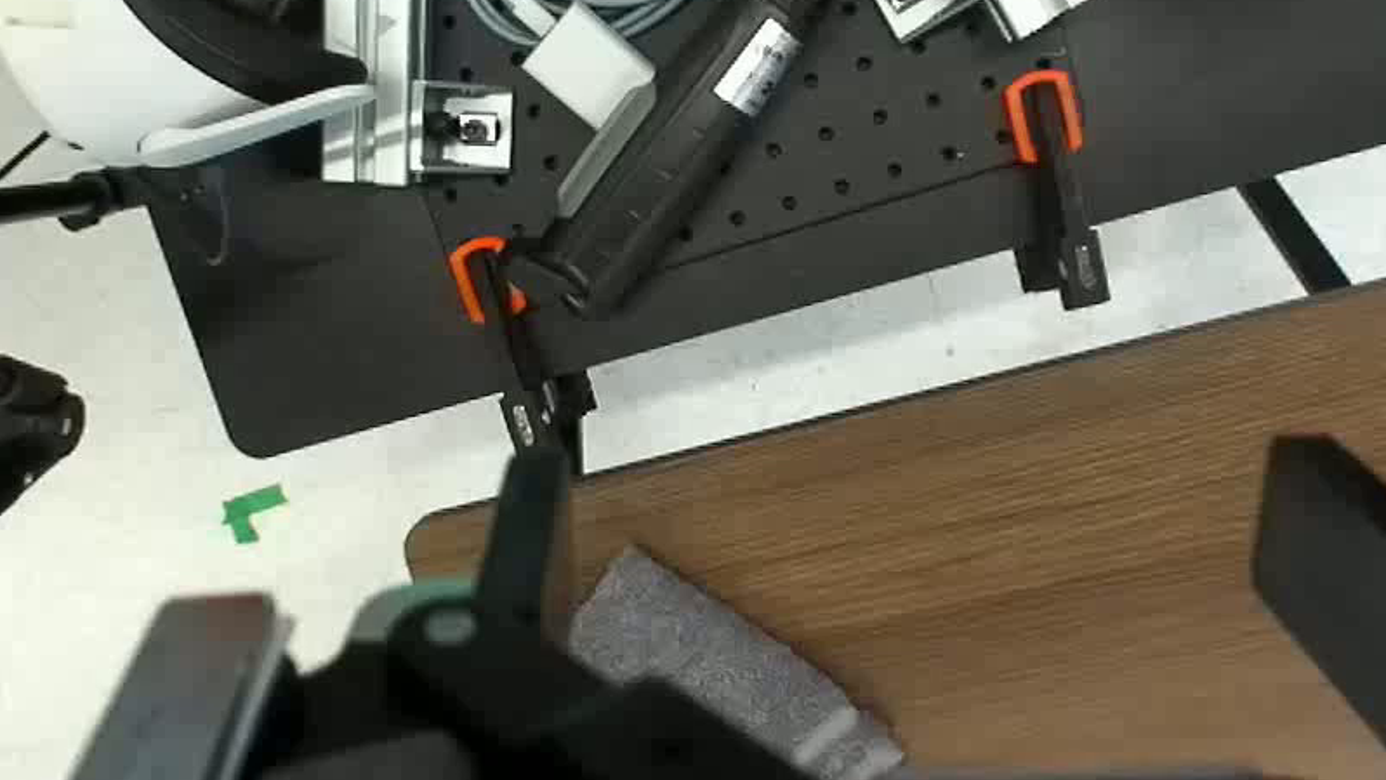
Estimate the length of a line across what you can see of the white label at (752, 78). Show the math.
Real span ≈ 3.9 cm
Edge pixels: (733, 105), (787, 33)
Span in the image = √((787 − 733)² + (105 − 33)²) = 90 px
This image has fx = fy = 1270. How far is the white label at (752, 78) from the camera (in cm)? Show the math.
Depth = focal length × real span ÷ span in the image = 1270 × 3.9 ÷ 90 = 55.0 cm
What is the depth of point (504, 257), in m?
0.59
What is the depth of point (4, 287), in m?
1.41
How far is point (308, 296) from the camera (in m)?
0.63
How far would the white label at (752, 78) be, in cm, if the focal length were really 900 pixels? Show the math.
Depth = focal length × real span ÷ span in the image = 900 × 3.9 ÷ 90 = 39.0 cm
